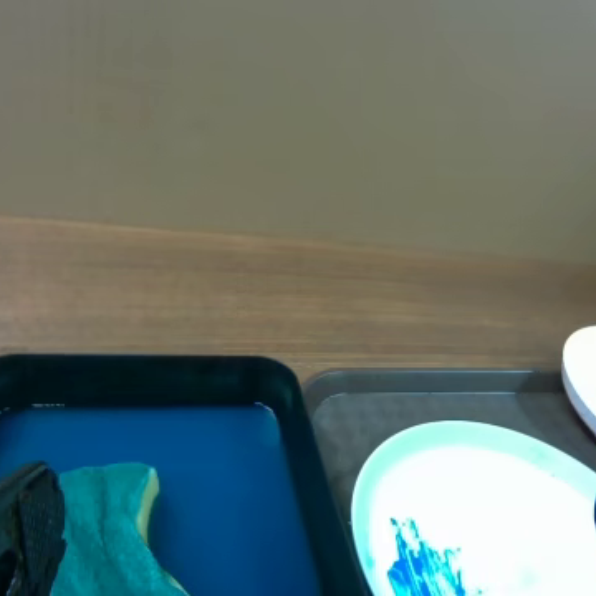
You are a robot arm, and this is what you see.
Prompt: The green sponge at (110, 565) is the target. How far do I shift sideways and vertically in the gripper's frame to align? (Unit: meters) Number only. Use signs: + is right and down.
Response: [-0.093, 0.129]

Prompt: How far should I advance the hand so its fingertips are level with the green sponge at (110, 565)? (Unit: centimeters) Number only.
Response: 8.3

